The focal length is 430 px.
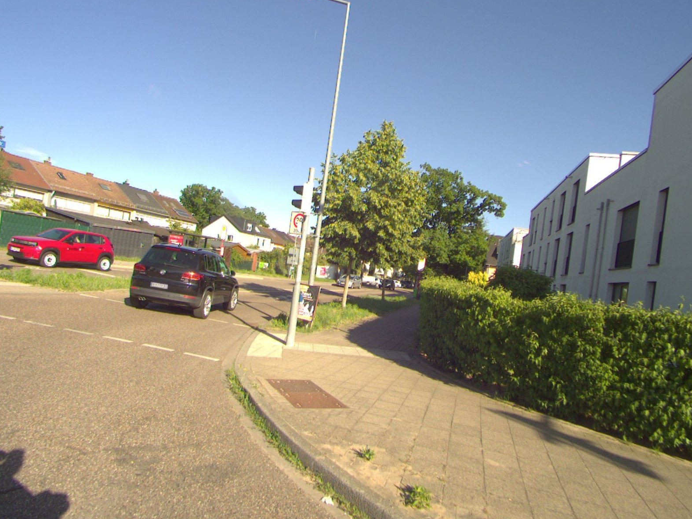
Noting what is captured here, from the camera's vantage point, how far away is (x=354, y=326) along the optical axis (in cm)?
1327

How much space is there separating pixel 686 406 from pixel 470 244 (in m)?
45.8

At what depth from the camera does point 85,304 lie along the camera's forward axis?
31.8 ft

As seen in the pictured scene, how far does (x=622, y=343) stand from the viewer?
5.10m

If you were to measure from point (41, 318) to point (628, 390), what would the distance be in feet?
29.2

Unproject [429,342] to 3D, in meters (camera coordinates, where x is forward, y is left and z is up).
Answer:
(8.26, -1.58, -1.52)

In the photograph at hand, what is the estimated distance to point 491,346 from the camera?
21.6 ft

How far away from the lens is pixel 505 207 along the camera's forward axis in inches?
1930

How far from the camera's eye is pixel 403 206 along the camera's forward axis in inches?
630

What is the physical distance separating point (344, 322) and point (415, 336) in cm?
262

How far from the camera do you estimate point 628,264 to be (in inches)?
649

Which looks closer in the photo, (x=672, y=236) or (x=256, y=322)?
(x=256, y=322)

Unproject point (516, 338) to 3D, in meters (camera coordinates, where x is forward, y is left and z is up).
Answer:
(5.97, -2.33, -1.04)

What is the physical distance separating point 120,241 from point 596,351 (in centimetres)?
2781

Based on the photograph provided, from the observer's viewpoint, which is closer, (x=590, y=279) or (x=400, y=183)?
(x=400, y=183)

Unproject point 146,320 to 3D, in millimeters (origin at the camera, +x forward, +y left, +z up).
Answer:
(9164, 4279, -1254)

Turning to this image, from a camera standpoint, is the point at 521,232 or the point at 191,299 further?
the point at 521,232

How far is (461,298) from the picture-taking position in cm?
705

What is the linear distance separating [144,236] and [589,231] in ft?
87.2

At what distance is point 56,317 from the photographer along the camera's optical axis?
7.70 meters

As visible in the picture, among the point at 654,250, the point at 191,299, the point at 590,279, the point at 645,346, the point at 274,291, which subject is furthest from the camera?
the point at 274,291

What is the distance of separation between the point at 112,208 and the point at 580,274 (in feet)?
161

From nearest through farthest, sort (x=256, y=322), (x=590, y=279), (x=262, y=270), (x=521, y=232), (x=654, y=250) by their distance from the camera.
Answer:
(x=256, y=322), (x=654, y=250), (x=590, y=279), (x=262, y=270), (x=521, y=232)
